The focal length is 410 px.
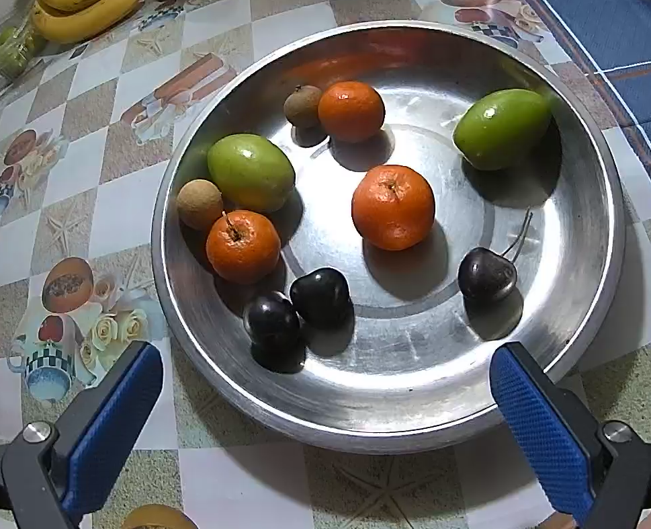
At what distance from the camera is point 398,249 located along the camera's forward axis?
19.0 cm

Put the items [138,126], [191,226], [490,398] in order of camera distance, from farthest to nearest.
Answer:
[138,126], [191,226], [490,398]

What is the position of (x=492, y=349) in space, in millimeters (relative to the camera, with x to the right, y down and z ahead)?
(76, 40, 175)

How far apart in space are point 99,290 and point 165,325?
0.062 m

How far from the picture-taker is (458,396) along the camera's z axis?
16.0cm

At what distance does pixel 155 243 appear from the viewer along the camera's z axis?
0.198 metres

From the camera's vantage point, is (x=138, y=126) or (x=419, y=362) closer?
(x=419, y=362)

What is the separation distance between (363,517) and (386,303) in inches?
4.04

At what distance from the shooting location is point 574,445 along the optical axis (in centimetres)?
6.5

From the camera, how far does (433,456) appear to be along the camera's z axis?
0.164 metres

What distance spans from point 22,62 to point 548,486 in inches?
24.61

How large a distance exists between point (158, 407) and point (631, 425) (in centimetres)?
24.0

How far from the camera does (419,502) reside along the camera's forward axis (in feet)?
0.514

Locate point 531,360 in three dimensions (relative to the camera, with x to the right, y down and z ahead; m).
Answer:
(0.053, 0.025, 0.094)

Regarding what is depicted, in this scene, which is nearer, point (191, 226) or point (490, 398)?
point (490, 398)

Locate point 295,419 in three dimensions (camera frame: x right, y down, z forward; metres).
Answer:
(-0.012, 0.061, 0.154)

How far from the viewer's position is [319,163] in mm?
234

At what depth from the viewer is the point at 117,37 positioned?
346 millimetres

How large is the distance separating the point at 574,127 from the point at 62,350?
1.084 feet

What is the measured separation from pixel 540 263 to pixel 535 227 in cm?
2.0

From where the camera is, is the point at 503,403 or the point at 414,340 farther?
the point at 414,340

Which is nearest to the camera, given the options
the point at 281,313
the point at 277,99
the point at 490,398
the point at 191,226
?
the point at 490,398

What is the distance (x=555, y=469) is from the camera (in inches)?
2.73
